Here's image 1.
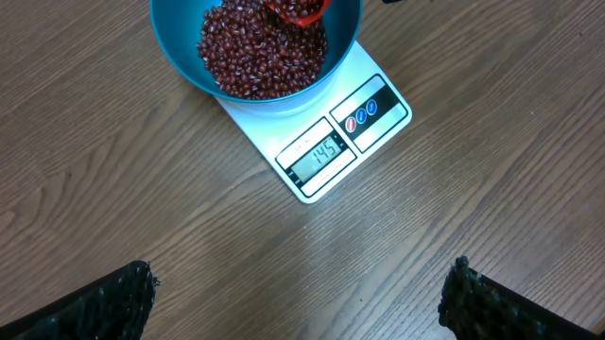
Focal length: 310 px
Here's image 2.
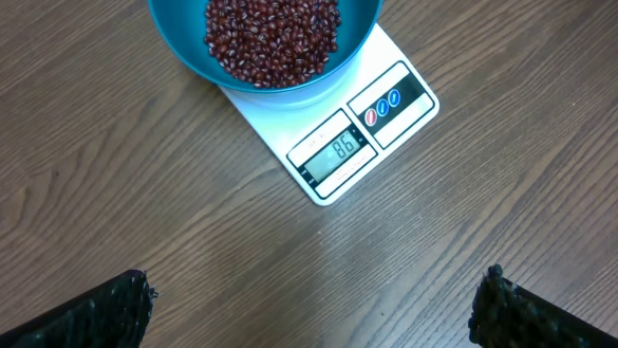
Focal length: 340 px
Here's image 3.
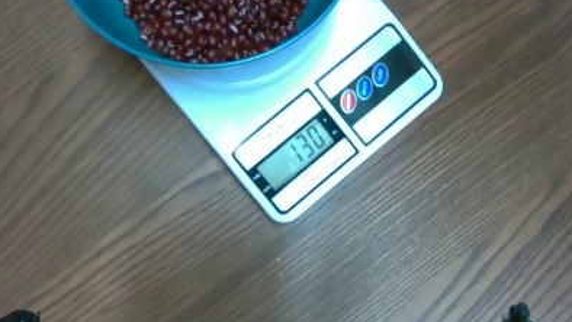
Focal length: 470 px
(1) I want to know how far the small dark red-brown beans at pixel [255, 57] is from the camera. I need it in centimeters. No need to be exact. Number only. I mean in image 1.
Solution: 27
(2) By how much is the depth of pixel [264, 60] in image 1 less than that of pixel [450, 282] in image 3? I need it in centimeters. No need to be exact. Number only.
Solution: 6
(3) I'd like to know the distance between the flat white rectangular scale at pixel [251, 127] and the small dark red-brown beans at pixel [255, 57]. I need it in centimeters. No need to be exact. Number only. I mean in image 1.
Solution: 7
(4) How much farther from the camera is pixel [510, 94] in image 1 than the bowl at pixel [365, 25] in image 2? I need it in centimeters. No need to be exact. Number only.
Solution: 9
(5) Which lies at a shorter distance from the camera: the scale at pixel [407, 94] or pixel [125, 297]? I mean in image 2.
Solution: pixel [125, 297]
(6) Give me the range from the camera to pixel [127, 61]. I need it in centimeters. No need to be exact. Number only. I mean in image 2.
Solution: 34
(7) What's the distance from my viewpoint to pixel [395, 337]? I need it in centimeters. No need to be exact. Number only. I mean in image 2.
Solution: 32
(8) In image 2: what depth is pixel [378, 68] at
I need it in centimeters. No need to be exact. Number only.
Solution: 32
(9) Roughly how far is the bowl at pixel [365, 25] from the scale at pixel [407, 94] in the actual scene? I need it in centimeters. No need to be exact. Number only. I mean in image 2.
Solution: 9
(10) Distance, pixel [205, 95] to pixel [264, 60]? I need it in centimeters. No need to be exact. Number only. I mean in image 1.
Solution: 10
